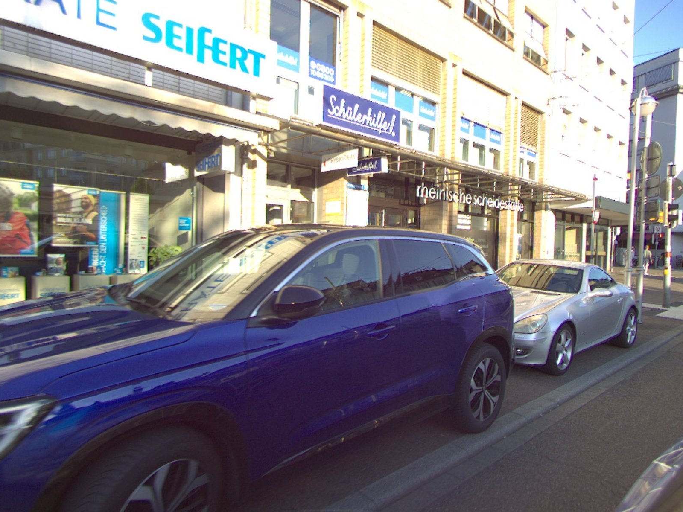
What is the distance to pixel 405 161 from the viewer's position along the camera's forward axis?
10980 millimetres

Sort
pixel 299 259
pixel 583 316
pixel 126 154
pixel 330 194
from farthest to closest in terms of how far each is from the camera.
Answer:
pixel 330 194, pixel 126 154, pixel 583 316, pixel 299 259

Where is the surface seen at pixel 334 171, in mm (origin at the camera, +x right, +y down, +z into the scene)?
(-167, -1818, 9488)

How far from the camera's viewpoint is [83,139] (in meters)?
6.73

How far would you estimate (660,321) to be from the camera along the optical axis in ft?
29.6

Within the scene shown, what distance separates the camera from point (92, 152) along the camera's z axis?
300 inches

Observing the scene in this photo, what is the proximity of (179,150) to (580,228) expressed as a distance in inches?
705

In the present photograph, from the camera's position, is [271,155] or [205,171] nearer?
[205,171]

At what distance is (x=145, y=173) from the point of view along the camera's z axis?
9.74 metres

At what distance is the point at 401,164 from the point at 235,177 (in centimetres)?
479

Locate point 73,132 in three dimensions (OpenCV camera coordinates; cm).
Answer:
(-410, -182, 631)

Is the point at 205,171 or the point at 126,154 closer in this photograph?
the point at 205,171

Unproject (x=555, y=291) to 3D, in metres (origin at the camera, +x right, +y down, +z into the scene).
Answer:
(2.84, 0.46, 5.75)

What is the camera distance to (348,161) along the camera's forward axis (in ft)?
25.2

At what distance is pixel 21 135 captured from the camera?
648cm

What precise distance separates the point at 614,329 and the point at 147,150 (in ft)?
26.6

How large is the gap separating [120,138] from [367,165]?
179 inches

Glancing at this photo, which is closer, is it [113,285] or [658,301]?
[113,285]

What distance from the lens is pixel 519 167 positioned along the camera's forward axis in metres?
14.6

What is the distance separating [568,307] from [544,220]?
1218cm

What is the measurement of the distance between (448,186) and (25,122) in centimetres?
968

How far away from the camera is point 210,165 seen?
6450 millimetres

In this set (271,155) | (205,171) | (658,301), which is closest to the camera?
(205,171)
